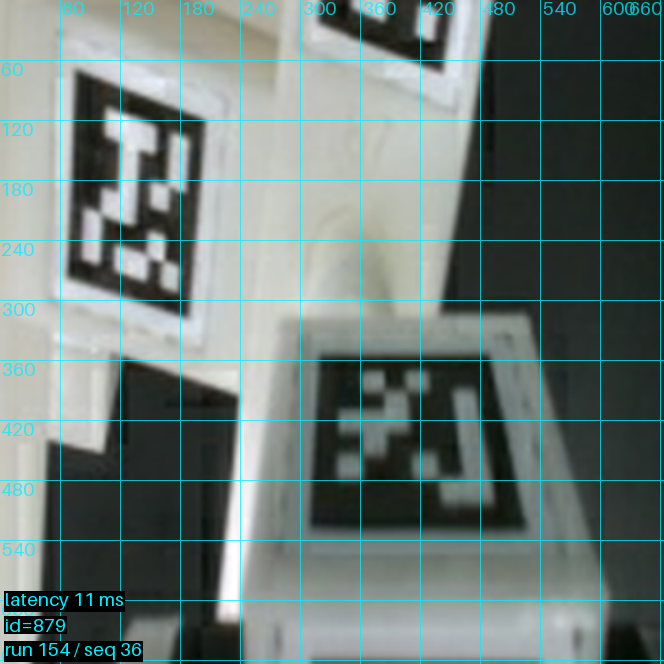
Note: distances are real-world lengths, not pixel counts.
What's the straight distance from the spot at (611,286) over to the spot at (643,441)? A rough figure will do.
4 cm.
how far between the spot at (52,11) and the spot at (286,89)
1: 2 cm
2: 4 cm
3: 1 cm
2: 4 cm
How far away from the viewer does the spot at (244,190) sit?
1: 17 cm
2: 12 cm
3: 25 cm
2: 12 cm
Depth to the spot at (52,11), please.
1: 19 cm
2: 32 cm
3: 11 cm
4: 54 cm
3: 11 cm
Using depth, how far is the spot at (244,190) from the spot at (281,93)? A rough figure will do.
1 cm.
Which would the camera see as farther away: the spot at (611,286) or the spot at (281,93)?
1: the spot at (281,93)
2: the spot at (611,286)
2: the spot at (611,286)
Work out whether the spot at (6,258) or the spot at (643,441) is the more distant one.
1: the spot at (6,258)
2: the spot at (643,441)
2: the spot at (643,441)
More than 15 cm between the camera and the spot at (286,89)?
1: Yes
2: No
2: No
